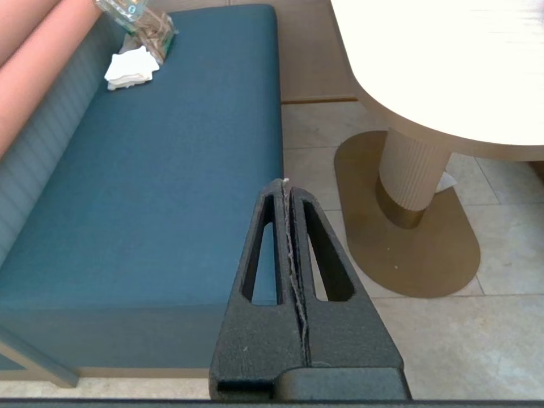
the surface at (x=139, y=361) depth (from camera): 80.7 centimeters
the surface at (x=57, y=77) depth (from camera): 84.0 centimeters
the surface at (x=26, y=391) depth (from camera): 92.1 centimeters
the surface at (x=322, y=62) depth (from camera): 157.2 centimeters
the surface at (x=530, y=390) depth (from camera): 92.0 centimeters
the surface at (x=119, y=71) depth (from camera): 101.5 centimeters
